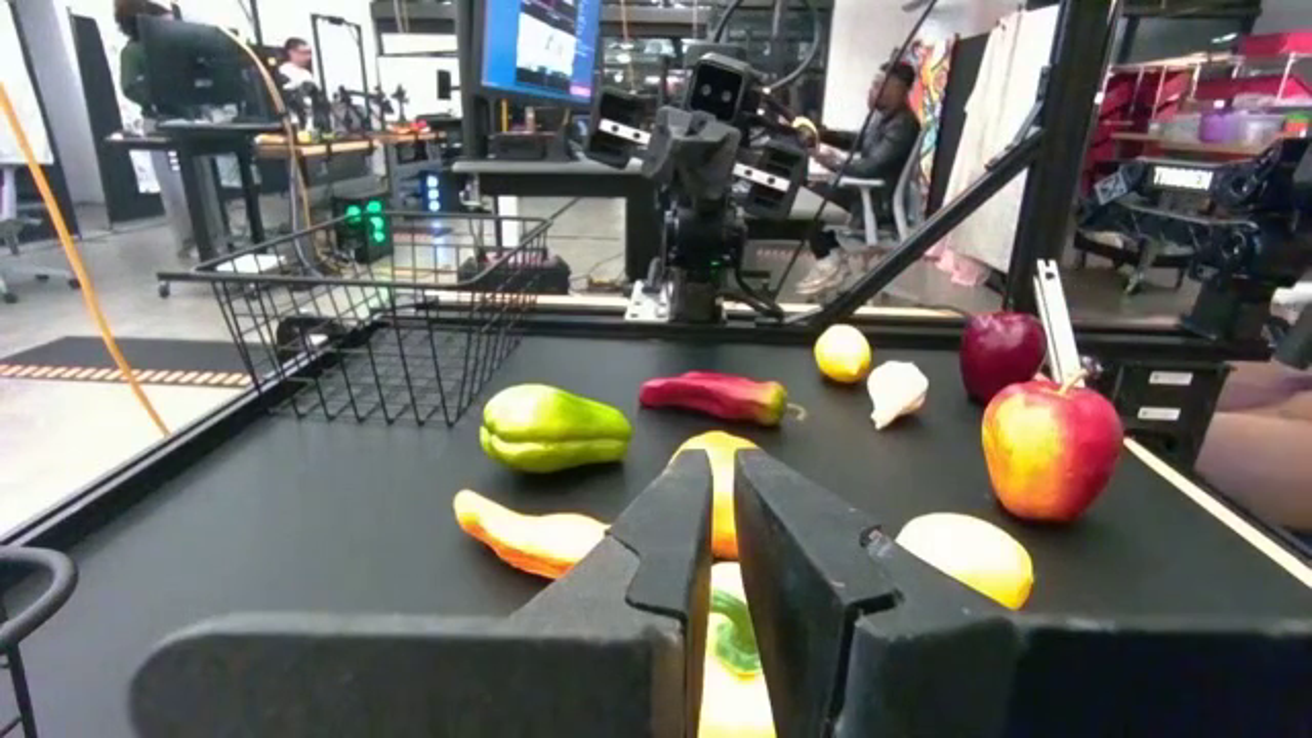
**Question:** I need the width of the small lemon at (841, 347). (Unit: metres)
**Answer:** About 0.051 m

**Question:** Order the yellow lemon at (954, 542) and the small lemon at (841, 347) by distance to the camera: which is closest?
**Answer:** The yellow lemon

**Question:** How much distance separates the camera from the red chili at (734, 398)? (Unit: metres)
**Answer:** About 0.540 m

